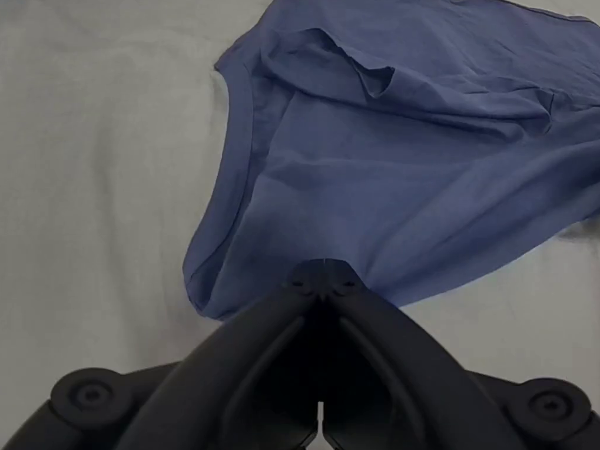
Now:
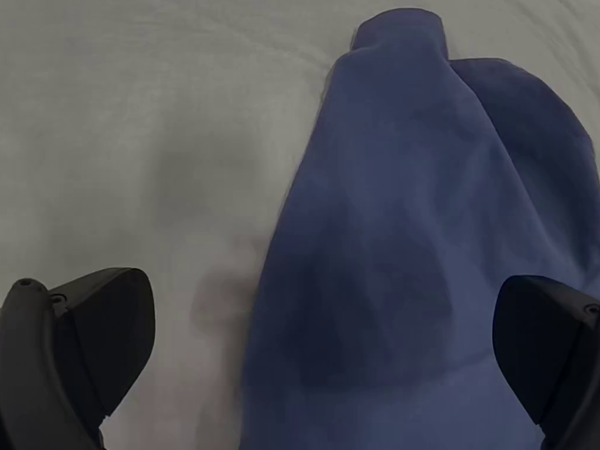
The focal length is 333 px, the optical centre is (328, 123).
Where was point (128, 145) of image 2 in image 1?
[234, 2]
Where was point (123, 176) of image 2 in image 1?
[232, 8]
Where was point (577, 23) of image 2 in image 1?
out of view
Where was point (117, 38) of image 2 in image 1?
out of view
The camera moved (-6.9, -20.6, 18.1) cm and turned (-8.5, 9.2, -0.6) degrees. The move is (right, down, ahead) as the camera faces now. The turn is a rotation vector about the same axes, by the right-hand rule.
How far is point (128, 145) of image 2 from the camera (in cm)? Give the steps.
Match in image 1: (234, 2)
Lens distortion: too large to triangulate
Depth ≈ 14.0 cm
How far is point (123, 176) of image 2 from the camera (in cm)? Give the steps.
Match in image 1: (232, 8)
Lens distortion: too large to triangulate
Depth ≈ 13.0 cm
